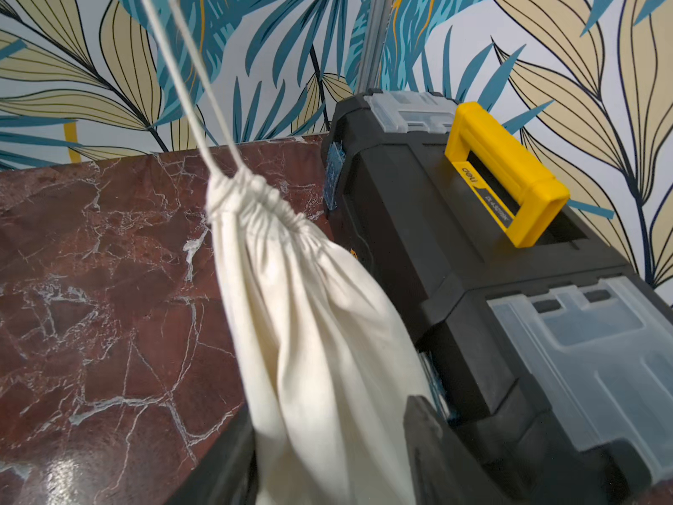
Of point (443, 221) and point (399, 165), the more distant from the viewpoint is point (399, 165).
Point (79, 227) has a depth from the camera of 15.2 inches.
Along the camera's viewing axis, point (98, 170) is 18.0 inches out.
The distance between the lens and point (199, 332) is 12.9 inches.
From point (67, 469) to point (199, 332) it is 5.5 inches.
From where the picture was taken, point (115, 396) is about 11.0 inches away.
